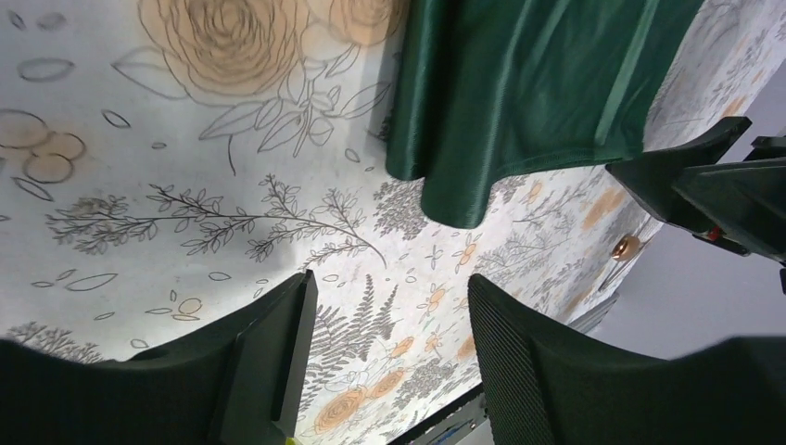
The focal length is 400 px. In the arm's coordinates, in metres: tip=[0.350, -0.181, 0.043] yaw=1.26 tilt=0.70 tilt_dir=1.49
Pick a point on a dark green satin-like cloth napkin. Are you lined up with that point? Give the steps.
Dark green satin-like cloth napkin: at (530, 74)
Going straight down, the gripper lands at: (344, 234)
Offset right in the picture ≈ 0.100 m
Offset up in the picture ≈ 0.045 m
Picture right, in the arm's axes = (cos(yaw), sin(yaw)) = (cos(1.26), sin(1.26)) = (0.306, 0.952)
Picture up, in the arm's axes = (-sin(yaw), cos(yaw)) = (-0.952, 0.306)
Move = offset right × picture right + offset up × picture up = 0.100 × (0.306, 0.952) + 0.045 × (-0.952, 0.306) = (-0.012, 0.109) m
Goal = tip + move = (0.350, -0.181) + (-0.012, 0.109) = (0.338, -0.072) m
Length of the move = √((-0.012)² + 0.109²) = 0.110 m
Lined up (within 0.02 m)? 0.110 ≥ 0.02, so no
